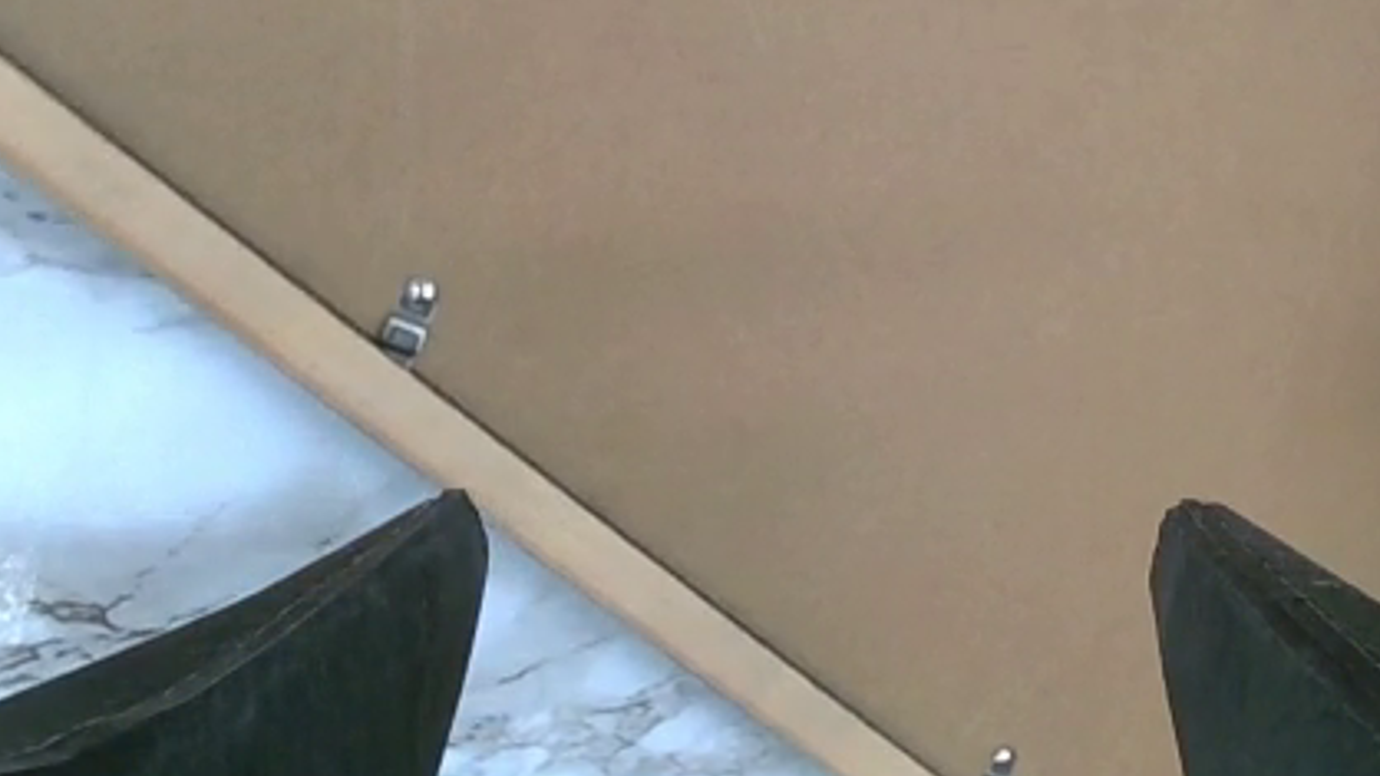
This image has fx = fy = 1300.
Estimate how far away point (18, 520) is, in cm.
25.4
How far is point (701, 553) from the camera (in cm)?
30.9
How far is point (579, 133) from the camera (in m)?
0.28
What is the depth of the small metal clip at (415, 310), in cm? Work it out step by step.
Actual size ≈ 1.7 cm
Opposite edges: (394, 354), (429, 283)
Apparent size = √((429 - 394)² + (354 - 283)²) = 79 px
Distance from the camera = focal length · actual size / apparent size = 1300 · 1.7 / 79 = 28.0 cm
